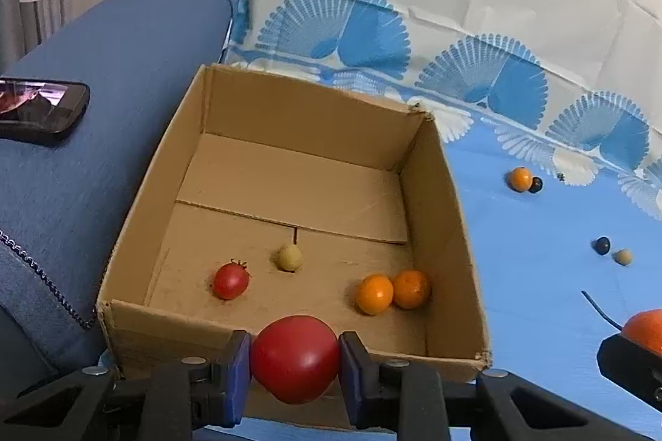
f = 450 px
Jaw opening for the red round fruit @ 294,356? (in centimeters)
2.8 cm.
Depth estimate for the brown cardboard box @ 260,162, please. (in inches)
21.9 in.
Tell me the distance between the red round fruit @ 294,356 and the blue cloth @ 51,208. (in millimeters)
259 mm.
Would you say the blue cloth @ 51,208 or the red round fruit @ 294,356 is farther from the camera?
The blue cloth.
